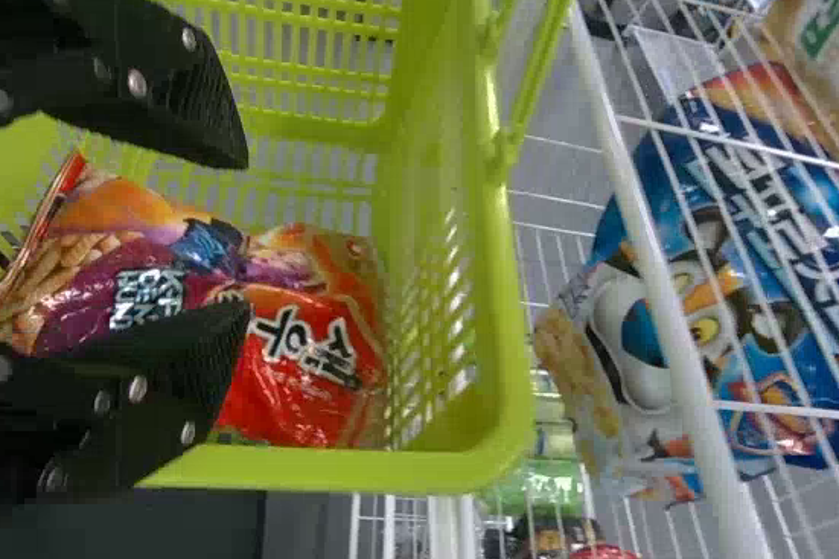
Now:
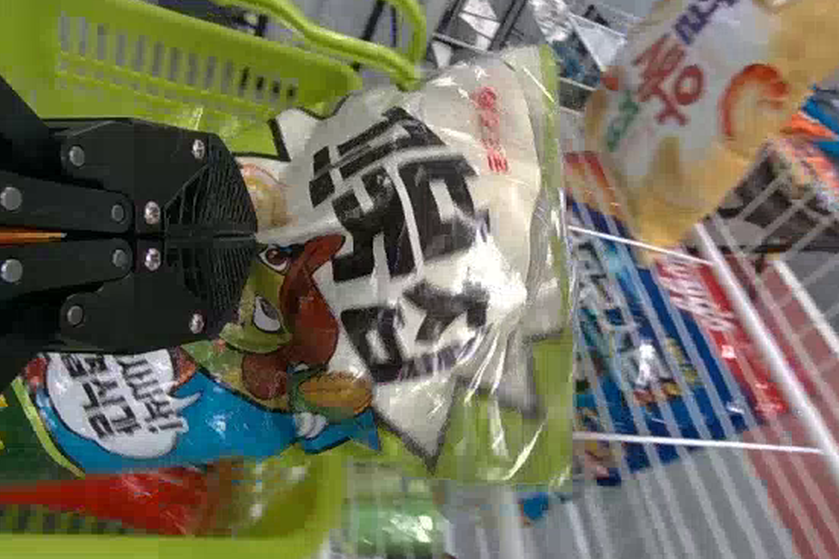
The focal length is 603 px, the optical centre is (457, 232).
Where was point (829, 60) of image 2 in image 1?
out of view
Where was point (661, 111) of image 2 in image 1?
out of view
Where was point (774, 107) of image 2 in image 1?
out of view
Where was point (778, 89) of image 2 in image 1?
out of view
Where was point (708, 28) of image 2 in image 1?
out of view
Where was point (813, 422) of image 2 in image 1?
out of view
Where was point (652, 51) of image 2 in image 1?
out of view
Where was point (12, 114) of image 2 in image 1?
on the gripper
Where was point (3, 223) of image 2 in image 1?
on the gripper
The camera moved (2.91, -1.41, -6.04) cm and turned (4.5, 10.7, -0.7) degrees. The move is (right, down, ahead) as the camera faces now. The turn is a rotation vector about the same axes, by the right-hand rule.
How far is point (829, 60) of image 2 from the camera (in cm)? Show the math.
Same point in image 1: out of view, so can't triangulate
Estimated depth ~ 34.6 cm
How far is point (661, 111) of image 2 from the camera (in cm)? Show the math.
Same point in image 1: out of view, so can't triangulate
Estimated depth ~ 43.5 cm
